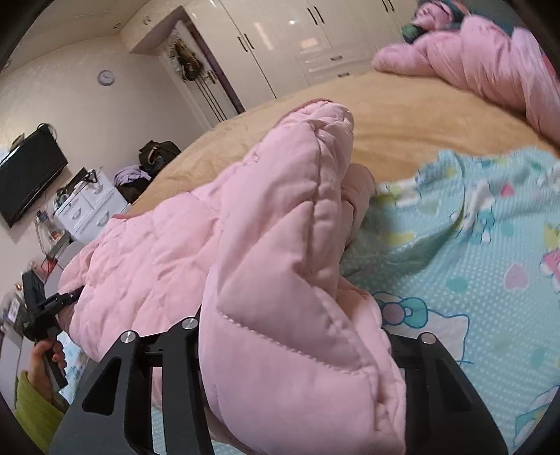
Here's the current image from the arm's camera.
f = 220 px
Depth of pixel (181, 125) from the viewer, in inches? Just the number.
102.4
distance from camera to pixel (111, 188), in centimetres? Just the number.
132.0
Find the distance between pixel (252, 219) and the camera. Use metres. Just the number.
0.083
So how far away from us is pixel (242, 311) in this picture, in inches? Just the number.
2.6
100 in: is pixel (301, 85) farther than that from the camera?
No
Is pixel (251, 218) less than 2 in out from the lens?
No
